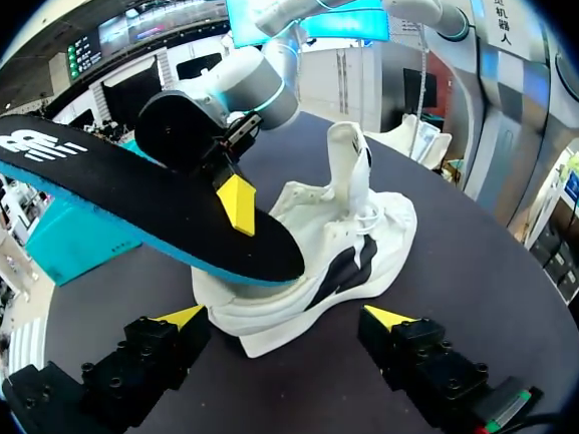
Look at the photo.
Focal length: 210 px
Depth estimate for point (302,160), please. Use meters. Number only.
0.495
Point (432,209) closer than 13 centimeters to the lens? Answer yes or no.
No.
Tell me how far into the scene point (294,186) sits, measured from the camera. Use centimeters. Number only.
19.5
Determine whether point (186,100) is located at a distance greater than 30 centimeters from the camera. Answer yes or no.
No.
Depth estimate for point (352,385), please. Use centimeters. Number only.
14.9
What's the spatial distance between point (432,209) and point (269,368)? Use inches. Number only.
14.2
